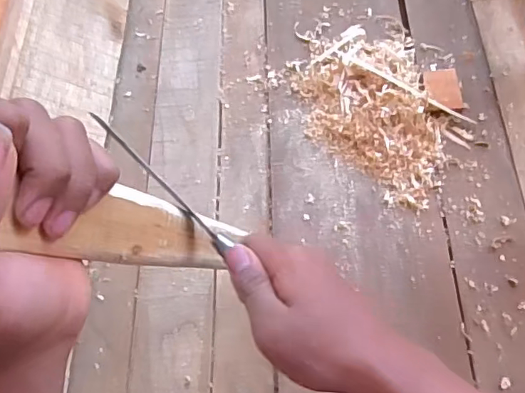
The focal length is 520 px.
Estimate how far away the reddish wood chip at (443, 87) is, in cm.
65.3
